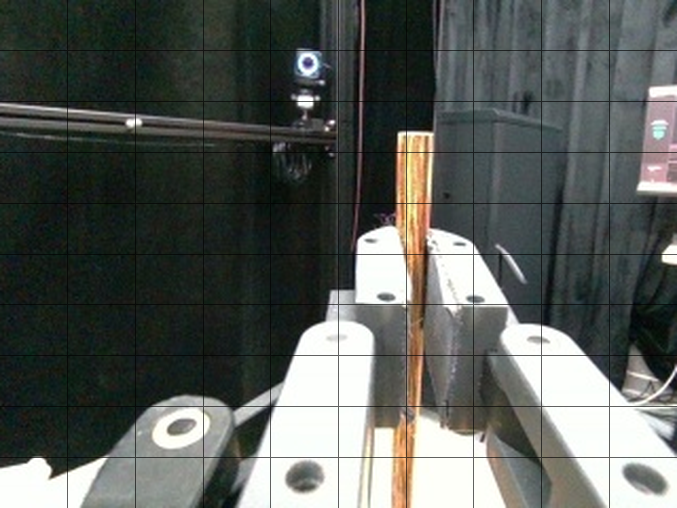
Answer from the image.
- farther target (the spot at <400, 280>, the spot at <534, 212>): The spot at <534, 212>
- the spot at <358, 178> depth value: 5 ft
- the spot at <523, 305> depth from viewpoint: 6 ft
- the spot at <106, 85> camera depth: 3 ft
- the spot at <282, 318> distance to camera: 5 ft
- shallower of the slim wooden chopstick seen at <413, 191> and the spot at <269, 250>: The slim wooden chopstick seen at <413, 191>
